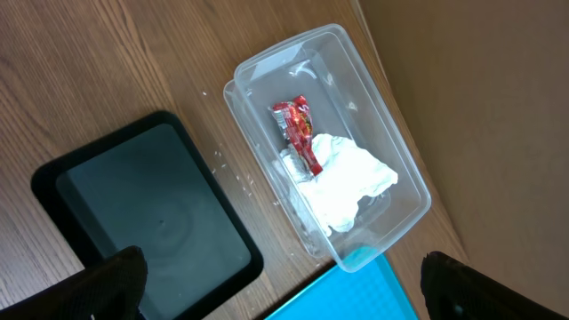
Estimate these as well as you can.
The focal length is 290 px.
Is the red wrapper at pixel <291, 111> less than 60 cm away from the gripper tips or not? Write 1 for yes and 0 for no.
1

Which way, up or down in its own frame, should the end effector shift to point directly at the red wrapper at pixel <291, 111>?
down

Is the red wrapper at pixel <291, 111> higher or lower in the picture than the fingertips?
higher

